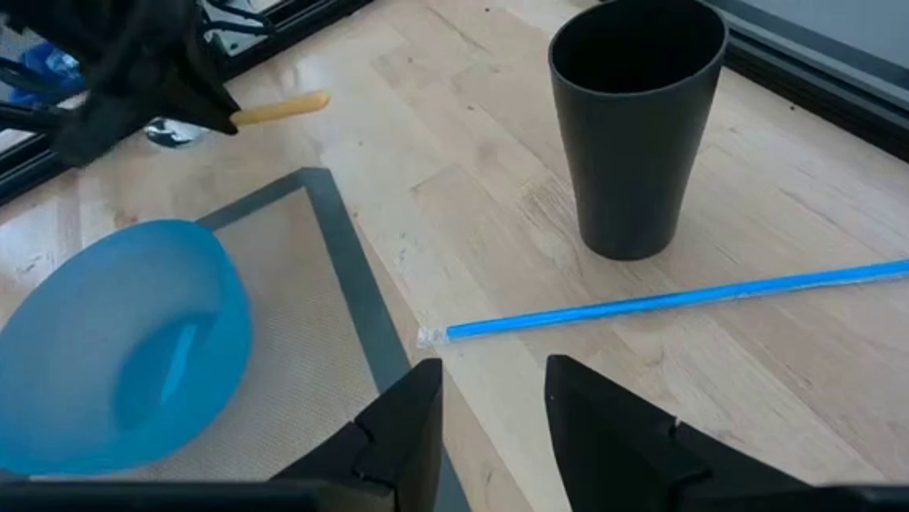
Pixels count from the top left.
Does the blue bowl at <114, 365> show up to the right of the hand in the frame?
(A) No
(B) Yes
(A)
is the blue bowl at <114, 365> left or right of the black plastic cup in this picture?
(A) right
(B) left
(B)
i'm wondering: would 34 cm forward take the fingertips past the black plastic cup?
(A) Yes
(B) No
(A)
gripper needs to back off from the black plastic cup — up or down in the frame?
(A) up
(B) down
(B)
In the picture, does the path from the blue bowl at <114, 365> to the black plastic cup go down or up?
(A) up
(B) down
(A)
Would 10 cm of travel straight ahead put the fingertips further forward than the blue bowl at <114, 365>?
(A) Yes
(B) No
(B)
